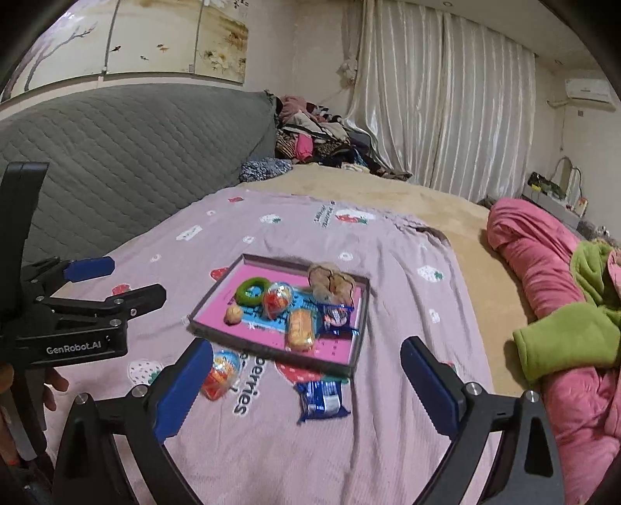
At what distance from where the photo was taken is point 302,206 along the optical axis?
2.856 ft

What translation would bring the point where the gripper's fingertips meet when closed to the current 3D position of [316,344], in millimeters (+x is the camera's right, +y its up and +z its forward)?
(12, -88, 265)

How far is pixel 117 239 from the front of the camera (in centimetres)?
61.8

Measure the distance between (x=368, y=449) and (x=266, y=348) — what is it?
218 millimetres

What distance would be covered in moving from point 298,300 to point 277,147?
1573 mm

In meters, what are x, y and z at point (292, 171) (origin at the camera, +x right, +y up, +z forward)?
(-0.103, 0.648, 1.456)

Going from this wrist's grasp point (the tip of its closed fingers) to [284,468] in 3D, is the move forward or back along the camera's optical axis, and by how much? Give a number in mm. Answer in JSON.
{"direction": "forward", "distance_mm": 87}

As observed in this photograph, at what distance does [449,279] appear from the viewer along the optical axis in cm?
55.3

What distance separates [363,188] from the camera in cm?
120.3

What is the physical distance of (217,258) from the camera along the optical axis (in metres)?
0.584

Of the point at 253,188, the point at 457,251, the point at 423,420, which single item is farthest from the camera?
the point at 253,188

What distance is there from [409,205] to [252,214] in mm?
739

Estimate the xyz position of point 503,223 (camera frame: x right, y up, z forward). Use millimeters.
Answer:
(704, 173, 630)

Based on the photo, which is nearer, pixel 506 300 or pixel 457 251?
pixel 506 300

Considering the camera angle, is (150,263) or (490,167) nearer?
(150,263)

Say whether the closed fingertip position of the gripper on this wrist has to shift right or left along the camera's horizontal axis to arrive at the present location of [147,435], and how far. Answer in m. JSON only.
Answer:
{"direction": "left", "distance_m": 0.048}

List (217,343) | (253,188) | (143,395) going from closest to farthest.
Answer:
(143,395) < (217,343) < (253,188)

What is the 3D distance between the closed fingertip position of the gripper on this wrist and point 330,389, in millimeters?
223

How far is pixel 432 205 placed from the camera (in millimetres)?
1098

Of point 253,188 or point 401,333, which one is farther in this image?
point 253,188

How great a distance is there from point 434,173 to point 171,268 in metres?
2.641

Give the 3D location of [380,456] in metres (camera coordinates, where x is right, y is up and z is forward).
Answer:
(0.093, -0.237, 0.227)

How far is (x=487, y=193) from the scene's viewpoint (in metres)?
2.127

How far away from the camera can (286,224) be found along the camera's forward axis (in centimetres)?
73.7

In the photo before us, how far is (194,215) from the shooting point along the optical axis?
0.769 m

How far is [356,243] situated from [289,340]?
0.377 m

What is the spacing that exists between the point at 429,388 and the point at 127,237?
3.009ft
